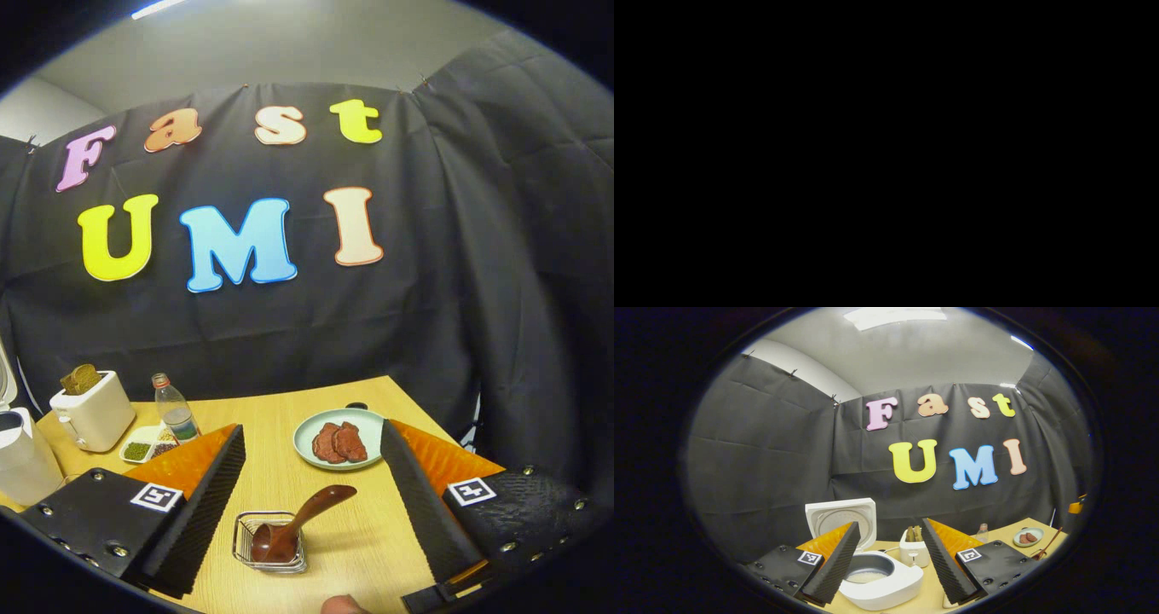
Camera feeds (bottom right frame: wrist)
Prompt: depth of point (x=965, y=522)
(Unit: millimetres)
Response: Roughly 723 millimetres from the viewpoint.

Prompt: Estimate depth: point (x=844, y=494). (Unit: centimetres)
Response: It's about 103.2 centimetres away.

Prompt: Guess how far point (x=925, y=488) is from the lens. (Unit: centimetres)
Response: Close to 86.6 centimetres.

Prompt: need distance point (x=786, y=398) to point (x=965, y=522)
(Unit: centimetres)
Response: My estimate is 163.0 centimetres.

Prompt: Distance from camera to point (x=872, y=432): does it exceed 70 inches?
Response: No

